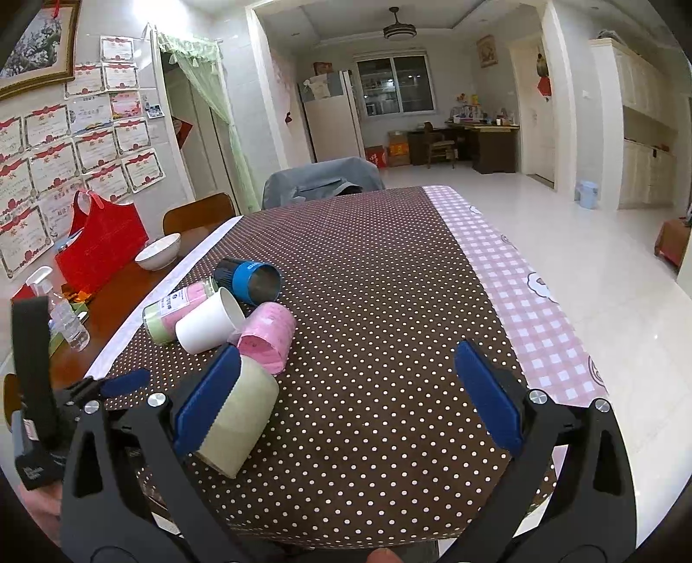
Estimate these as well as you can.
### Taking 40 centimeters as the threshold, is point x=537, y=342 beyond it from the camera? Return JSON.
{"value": false}

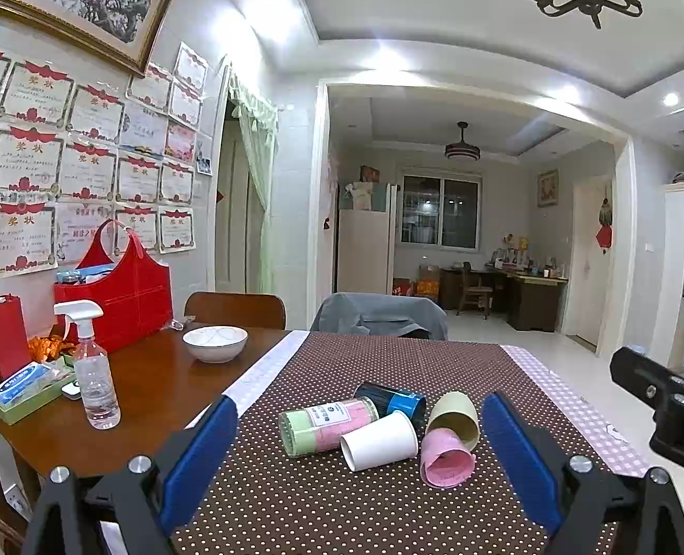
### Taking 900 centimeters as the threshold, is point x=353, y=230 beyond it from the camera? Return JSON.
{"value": false}

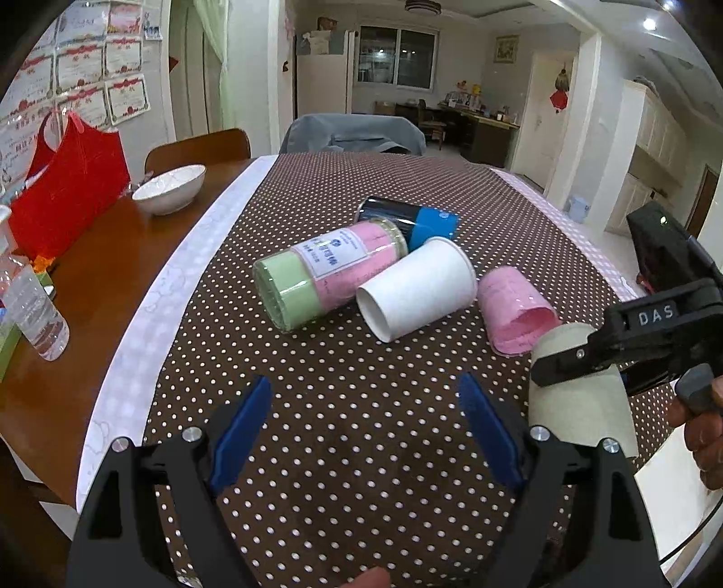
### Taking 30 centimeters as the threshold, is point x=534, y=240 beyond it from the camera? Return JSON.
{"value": true}

